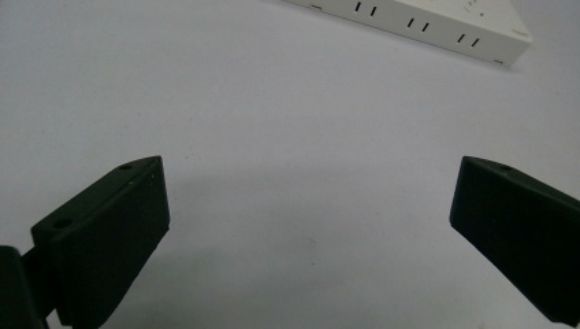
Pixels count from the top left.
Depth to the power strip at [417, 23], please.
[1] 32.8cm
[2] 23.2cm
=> 2
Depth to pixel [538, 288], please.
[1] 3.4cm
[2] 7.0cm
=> 2
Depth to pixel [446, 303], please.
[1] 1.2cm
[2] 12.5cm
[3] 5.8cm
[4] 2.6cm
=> 2
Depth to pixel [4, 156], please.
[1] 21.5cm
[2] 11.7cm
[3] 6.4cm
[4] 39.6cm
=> 2
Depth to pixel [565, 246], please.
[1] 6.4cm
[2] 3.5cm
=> 1
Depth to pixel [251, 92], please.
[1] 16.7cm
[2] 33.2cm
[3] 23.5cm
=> 1
